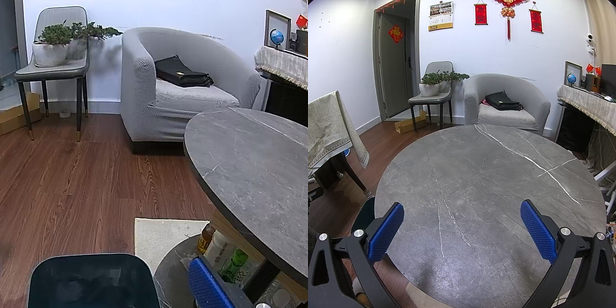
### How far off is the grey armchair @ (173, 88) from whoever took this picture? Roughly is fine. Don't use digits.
One hundred twenty centimetres.

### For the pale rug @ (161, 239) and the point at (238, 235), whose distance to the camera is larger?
The pale rug @ (161, 239).

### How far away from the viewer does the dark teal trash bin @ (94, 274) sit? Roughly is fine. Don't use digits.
Forty-five centimetres.

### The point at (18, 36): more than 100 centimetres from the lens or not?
Yep.

